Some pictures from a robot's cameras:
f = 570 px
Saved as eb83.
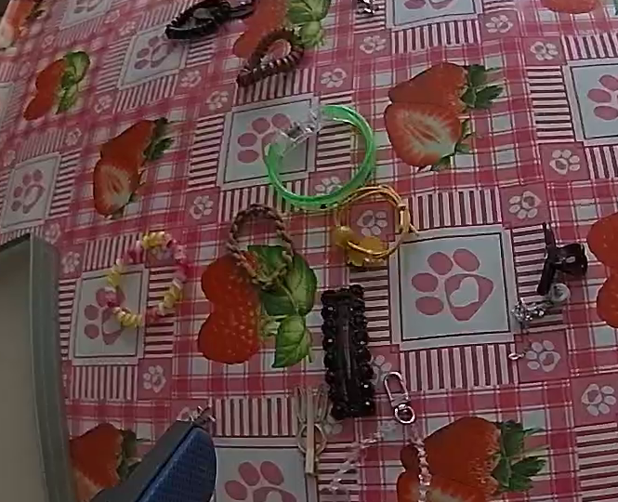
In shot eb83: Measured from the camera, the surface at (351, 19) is four hundred forty-four millimetres away.
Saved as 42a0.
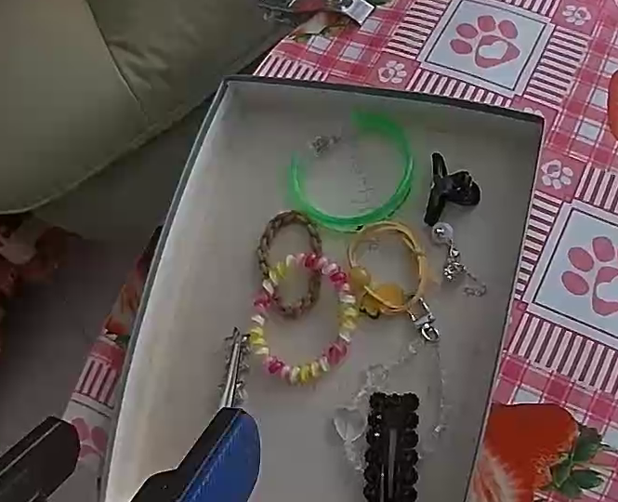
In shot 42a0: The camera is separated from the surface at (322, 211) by three hundred fifty-five millimetres.
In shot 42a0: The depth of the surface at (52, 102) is six hundred nineteen millimetres.
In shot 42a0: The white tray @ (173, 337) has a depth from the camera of three hundred sixty-seven millimetres.
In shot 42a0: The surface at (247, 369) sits three hundred forty-three millimetres from the camera.
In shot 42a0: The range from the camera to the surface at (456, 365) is three hundred five millimetres.
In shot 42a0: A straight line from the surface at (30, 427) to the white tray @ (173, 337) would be nine hundred millimetres long.
